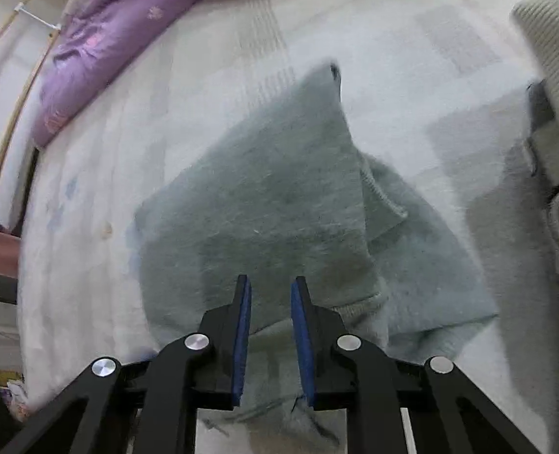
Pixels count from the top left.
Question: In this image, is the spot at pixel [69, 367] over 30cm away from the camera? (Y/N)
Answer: Y

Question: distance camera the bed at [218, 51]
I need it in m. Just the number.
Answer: 0.419

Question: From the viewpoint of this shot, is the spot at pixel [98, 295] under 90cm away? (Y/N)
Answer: Y

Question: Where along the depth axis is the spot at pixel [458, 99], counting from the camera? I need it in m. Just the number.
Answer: 0.228

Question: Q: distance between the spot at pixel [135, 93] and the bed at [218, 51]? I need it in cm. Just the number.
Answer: 22.4

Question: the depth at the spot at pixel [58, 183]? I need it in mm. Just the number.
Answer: 649

